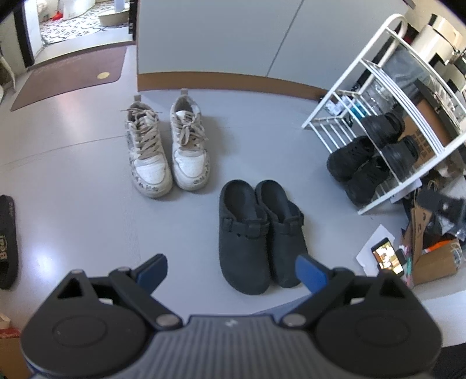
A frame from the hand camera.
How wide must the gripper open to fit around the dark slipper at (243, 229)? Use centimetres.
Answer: 11 cm
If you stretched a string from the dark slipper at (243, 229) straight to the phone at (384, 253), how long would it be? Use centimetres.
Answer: 55 cm
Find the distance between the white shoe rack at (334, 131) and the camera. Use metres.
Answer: 0.86 m
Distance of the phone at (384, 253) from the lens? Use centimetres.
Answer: 61 cm
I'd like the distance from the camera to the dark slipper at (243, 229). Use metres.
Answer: 0.47 m
